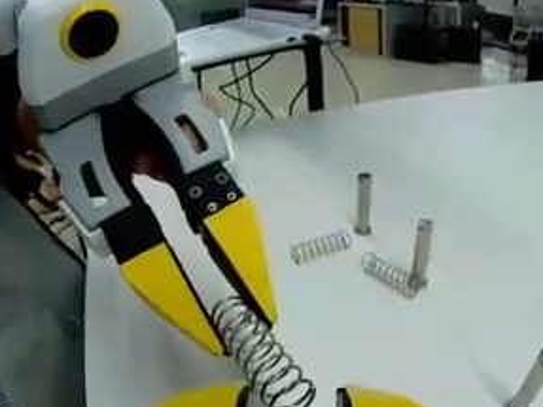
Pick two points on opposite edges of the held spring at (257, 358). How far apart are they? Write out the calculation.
Actual size ≈ 1.6 cm
Edges: (242, 371), (279, 341)
Apparent size = √((279 − 242)² + (371 − 341)²) = 48 px
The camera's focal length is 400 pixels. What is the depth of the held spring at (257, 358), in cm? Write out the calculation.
Distance = focal length × actual size / apparent size = 400 × 1.6 / 48 = 13.3 cm
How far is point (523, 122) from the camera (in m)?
0.615
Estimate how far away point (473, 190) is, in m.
0.425
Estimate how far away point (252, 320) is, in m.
0.138
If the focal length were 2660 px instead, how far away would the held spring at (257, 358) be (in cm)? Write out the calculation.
Distance = focal length × actual size / apparent size = 2660 × 1.6 / 48 = 88.7 cm
